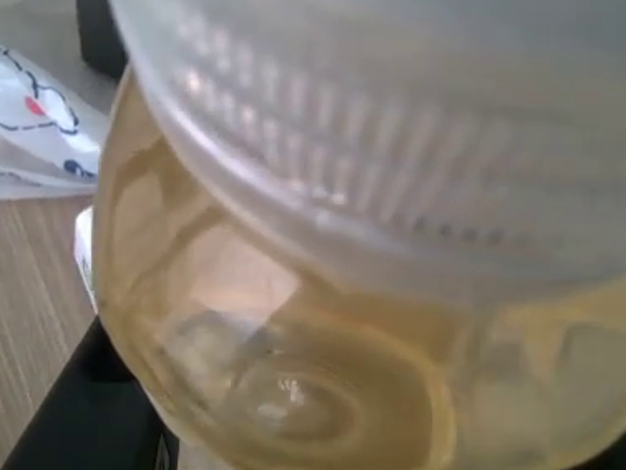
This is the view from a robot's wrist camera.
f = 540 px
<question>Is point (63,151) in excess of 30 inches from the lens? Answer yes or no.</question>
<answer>no</answer>
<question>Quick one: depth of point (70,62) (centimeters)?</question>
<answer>roughly 36.2 centimeters</answer>
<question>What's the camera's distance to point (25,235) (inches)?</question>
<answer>roughly 11.7 inches</answer>
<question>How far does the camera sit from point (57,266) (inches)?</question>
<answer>roughly 11.6 inches</answer>
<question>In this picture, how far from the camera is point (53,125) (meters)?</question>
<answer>roughly 0.287 meters</answer>
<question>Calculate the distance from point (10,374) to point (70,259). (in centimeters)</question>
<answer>roughly 6.9 centimeters</answer>
